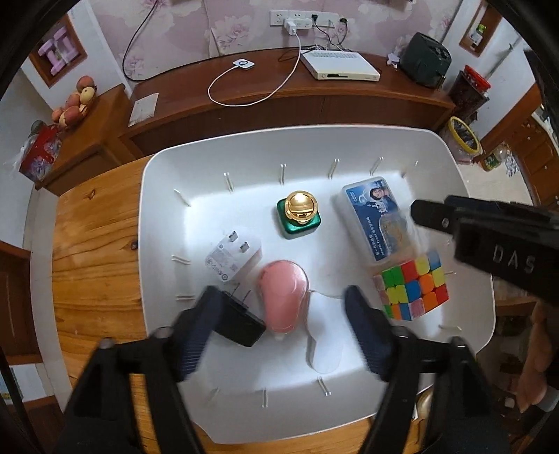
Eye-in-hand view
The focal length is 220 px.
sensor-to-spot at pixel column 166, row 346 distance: 68 mm
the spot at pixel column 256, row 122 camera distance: 804 mm
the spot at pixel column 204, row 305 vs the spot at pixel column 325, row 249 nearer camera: The spot at pixel column 204, row 305
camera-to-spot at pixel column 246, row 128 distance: 831 mm
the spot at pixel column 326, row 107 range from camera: 791 mm
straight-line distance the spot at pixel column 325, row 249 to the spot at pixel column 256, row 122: 770 mm
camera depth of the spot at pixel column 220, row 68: 707 mm
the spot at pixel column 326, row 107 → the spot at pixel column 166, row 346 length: 962 mm
